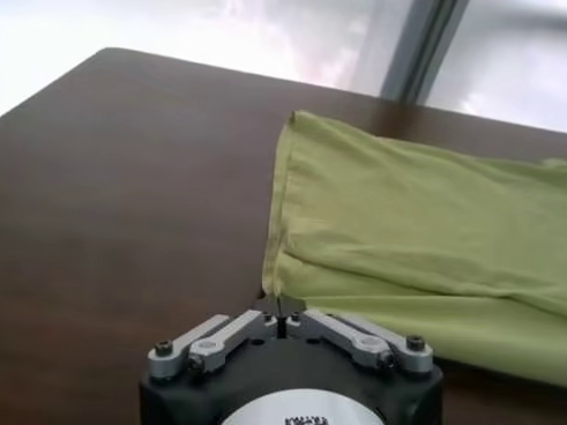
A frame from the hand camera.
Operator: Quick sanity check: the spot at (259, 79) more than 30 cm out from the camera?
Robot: yes
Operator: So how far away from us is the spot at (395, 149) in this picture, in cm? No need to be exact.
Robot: about 44 cm
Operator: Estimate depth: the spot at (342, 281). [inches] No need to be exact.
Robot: about 11 in
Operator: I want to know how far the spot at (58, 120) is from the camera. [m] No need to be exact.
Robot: about 0.38 m
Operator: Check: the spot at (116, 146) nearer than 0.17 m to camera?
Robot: no
